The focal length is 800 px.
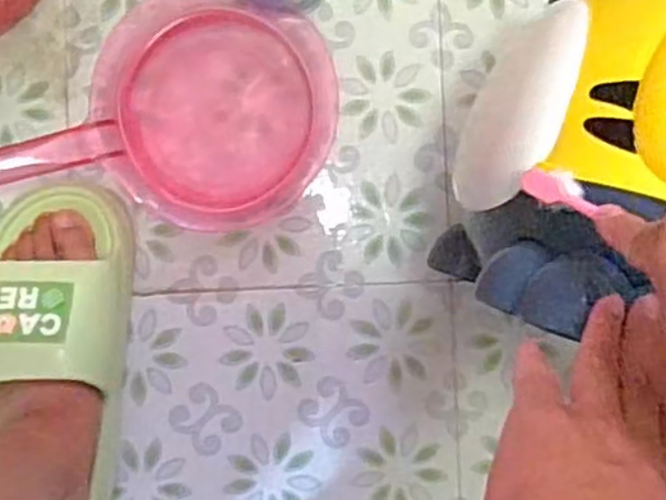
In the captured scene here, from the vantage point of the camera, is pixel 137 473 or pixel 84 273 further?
pixel 137 473

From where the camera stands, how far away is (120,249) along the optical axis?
23.78 inches

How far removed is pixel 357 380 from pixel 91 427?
20.5 cm

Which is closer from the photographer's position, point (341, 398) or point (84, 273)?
point (84, 273)

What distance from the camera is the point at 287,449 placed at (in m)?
0.645

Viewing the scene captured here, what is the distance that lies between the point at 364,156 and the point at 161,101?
0.543 feet

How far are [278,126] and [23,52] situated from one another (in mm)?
210

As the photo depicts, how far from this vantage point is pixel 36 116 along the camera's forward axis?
0.624 metres

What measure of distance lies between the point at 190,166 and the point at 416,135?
0.183 m

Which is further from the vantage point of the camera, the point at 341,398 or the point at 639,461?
the point at 341,398

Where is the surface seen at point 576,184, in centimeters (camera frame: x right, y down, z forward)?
(11.4, -3.1, 37.5)

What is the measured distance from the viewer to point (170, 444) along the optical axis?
63.6cm

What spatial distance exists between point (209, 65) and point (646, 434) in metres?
0.434

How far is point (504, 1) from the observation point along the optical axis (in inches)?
25.52

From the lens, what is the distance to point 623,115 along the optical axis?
37.6cm

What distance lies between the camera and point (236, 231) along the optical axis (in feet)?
2.012

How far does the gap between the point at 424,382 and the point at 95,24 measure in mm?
387

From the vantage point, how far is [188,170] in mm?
611

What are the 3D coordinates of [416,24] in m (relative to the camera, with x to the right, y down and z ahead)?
(0.068, -0.184, 0.642)

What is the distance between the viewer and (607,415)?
0.285 metres

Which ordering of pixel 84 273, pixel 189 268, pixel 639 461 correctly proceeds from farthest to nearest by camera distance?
pixel 189 268
pixel 84 273
pixel 639 461

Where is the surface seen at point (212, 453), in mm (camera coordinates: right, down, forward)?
(-95, 159, 639)

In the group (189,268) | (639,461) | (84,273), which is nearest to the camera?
(639,461)
